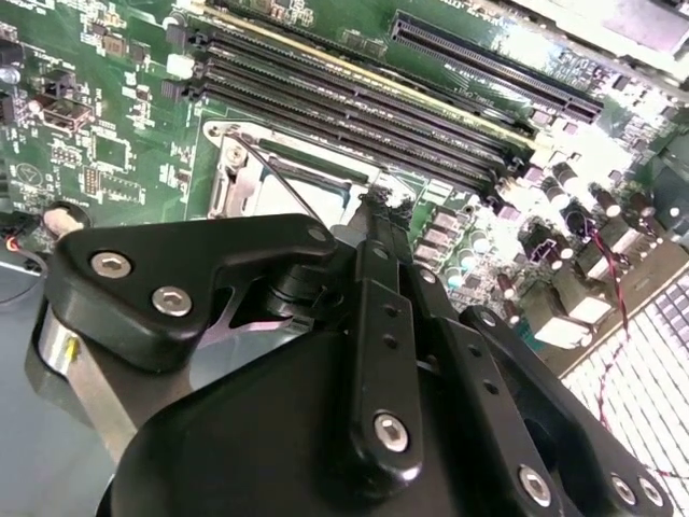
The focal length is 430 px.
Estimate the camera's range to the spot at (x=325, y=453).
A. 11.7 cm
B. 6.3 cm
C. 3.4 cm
B
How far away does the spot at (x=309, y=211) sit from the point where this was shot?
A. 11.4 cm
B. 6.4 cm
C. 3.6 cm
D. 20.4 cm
D
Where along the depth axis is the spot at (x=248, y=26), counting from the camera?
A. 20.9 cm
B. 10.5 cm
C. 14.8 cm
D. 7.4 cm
C
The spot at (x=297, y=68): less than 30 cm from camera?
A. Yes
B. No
A
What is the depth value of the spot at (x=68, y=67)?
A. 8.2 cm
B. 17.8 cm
B
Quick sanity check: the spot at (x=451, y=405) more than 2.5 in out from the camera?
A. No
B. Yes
B
